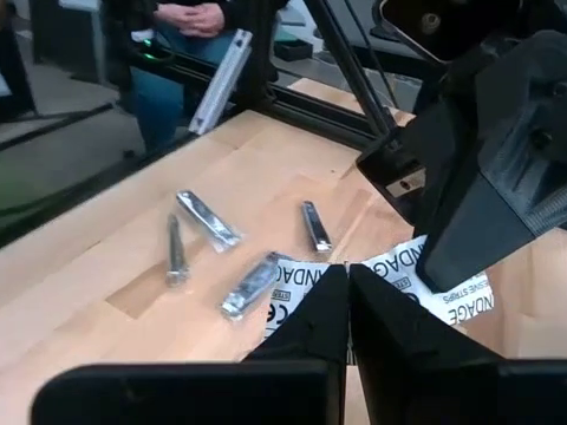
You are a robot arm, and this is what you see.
Prompt: Can you tell me which is farther away, the spot at (123,165) or the spot at (246,44)?
Response: The spot at (246,44) is the farther one.

Prompt: how far is it the spot at (345,335) to the spot at (356,321)
Answer in mm.
Response: roughly 23 millimetres

Prompt: What depth would a depth sensor at the camera report for the spot at (356,321)? Answer in mm.
Response: The camera is 87 millimetres from the spot at (356,321).

Prompt: Which one's nearer, the spot at (345,335) or the spot at (70,105)?
Response: The spot at (345,335) is closer to the camera.

